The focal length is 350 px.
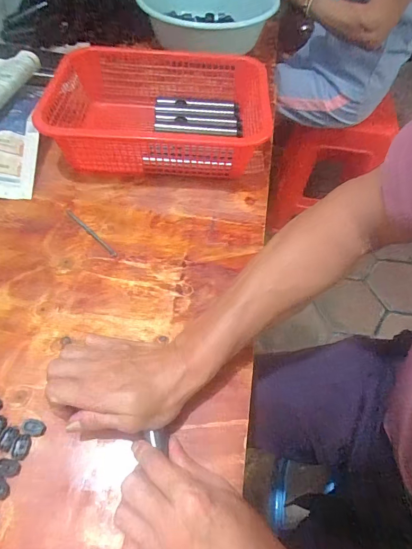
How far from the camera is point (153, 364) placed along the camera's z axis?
0.328 m

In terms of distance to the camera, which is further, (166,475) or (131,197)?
(131,197)

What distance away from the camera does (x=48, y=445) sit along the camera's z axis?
0.337 meters

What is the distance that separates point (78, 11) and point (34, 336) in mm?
800

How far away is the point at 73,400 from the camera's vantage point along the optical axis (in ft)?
1.008

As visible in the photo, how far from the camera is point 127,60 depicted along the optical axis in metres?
0.606

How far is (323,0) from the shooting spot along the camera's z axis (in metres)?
0.809

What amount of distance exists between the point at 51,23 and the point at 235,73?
0.472m

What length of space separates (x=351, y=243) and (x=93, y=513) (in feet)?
1.120

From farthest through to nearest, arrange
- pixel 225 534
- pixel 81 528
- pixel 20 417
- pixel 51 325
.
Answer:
pixel 51 325 > pixel 20 417 > pixel 81 528 > pixel 225 534

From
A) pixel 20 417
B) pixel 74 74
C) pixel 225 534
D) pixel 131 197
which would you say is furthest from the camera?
pixel 74 74

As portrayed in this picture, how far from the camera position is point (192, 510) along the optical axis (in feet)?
0.807

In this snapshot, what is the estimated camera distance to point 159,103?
0.629 meters

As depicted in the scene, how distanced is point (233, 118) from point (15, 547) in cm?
64.1

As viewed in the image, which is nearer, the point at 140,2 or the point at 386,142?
the point at 140,2

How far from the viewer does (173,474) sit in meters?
0.267

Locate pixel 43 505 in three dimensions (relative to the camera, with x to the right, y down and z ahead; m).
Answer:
(-0.148, 0.209, 0.310)

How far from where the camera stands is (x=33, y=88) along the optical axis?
0.656 metres

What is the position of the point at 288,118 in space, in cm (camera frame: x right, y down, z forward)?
(22.6, -42.7, 96.2)

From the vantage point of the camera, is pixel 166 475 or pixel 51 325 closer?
pixel 166 475

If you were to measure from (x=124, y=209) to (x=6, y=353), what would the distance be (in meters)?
0.249

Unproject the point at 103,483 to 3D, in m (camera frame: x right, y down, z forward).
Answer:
(-0.096, 0.195, 0.320)

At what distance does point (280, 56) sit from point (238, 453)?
3.714 feet
